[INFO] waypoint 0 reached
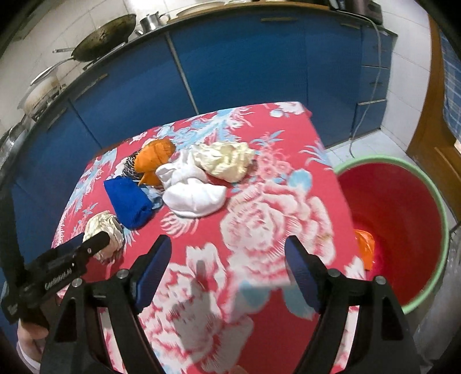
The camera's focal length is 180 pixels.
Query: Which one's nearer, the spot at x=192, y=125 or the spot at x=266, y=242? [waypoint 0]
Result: the spot at x=266, y=242
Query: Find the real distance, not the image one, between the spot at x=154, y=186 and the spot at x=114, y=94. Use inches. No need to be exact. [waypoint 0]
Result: approx. 17 inches
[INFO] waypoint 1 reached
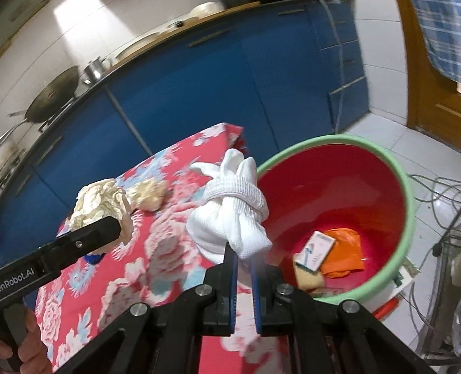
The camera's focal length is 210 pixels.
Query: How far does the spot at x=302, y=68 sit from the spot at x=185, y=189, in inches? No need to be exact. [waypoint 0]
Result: approx. 26 inches
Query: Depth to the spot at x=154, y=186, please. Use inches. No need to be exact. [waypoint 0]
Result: approx. 9 inches
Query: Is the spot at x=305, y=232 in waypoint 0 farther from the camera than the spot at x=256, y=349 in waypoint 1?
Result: yes
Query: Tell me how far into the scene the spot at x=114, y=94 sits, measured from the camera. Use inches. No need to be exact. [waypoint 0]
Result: approx. 16 inches
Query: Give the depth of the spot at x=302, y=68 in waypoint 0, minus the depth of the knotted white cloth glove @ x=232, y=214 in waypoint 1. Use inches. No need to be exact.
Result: 16 inches
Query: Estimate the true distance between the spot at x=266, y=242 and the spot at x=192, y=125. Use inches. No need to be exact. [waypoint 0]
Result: approx. 11 inches
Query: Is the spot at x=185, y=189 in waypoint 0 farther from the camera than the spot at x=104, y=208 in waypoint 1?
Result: yes
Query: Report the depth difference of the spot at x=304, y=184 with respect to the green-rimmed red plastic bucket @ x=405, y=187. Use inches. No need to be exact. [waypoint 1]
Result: approx. 7 inches
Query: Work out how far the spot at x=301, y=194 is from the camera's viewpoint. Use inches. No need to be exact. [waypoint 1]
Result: approx. 15 inches
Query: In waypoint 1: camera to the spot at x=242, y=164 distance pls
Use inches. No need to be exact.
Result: approx. 6 inches
